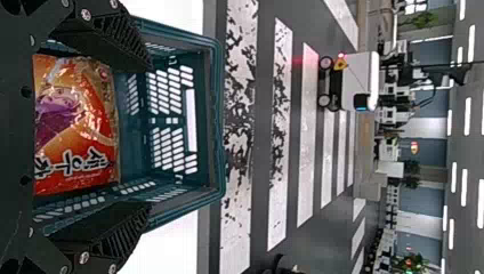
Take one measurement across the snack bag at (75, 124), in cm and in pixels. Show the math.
Actual span: about 15.4 cm
Opposite edges: (74, 59), (77, 189)
Span in the image = sqrt((77 - 74)^2 + (189 - 59)^2) = 130 px
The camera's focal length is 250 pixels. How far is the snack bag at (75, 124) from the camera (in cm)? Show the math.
Depth = focal length * actual span / span in the image = 250 * 15.4 / 130 = 29.6 cm
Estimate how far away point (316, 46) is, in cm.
334.6
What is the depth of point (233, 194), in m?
1.896
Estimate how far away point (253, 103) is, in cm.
208.6
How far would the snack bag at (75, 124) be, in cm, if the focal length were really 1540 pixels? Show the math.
Depth = focal length * actual span / span in the image = 1540 * 15.4 / 130 = 182.4 cm
